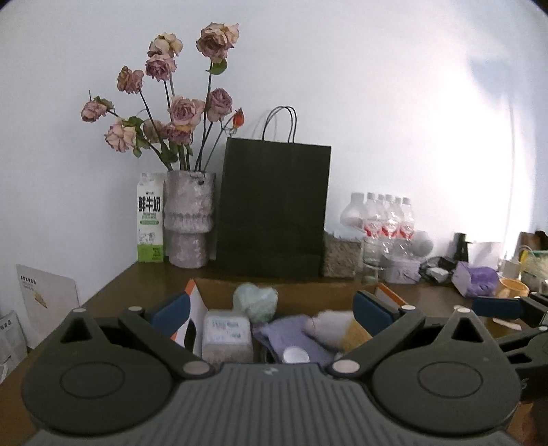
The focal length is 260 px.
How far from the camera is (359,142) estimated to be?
2.244 ft

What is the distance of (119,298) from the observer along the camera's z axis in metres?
0.423

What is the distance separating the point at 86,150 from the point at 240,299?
729 millimetres

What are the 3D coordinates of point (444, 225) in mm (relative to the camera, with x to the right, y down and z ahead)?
(603, -15, 746)

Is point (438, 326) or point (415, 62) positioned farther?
point (415, 62)

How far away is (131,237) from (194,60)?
57.2 centimetres

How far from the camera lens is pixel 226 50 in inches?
15.16

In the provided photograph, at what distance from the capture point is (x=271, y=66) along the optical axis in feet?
2.060

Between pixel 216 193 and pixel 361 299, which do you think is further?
pixel 216 193

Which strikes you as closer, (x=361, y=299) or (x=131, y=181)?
(x=361, y=299)

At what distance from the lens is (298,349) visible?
274mm

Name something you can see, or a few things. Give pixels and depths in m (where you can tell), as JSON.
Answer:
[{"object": "pale green heart-shaped cushion", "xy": [256, 300], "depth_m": 0.355}, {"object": "white-and-green milk carton", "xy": [150, 220], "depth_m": 0.608}, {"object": "mottled grey-pink ceramic vase", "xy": [188, 220], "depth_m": 0.591}, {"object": "clear-wrapped white tissue pack", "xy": [227, 335]}]

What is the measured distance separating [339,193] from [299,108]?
269 millimetres

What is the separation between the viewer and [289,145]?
0.583 meters

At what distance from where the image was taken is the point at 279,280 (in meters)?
0.616

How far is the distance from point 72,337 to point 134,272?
1.840 feet

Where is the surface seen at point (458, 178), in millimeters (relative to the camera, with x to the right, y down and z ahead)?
(659, -181, 712)

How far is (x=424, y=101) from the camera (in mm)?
656
